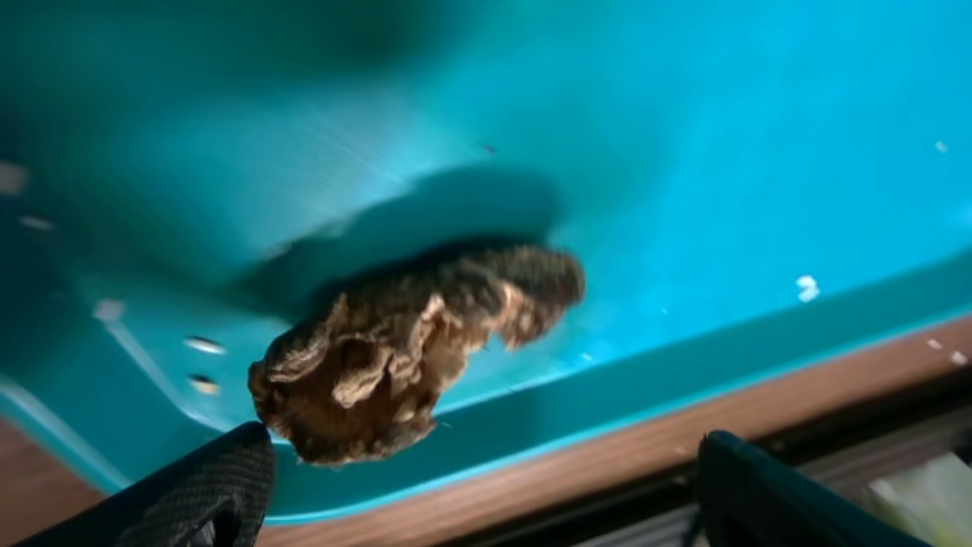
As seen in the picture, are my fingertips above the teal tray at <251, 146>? No.
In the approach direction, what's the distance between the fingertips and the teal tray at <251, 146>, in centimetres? 1.2 centimetres.
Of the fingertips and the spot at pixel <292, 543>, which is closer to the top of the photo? The fingertips.
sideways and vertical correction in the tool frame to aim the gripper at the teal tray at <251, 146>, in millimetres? 38 millimetres to the left, 55 millimetres up.
